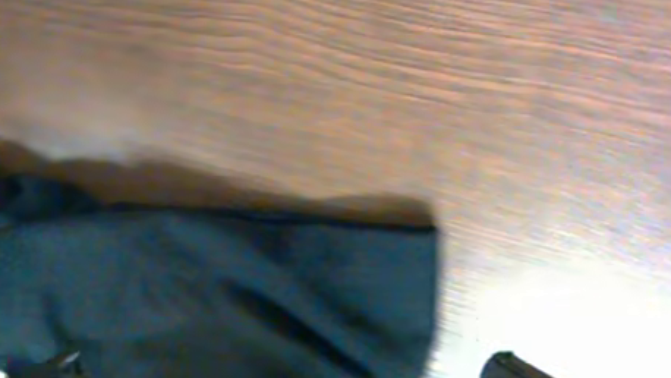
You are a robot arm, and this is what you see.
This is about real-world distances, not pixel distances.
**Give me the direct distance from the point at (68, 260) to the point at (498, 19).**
~26.4 cm

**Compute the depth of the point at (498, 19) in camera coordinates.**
~24.3 cm

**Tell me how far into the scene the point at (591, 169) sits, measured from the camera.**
~24.7 cm

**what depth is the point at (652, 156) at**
~24.2 cm

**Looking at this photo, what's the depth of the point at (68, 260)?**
~25.7 cm

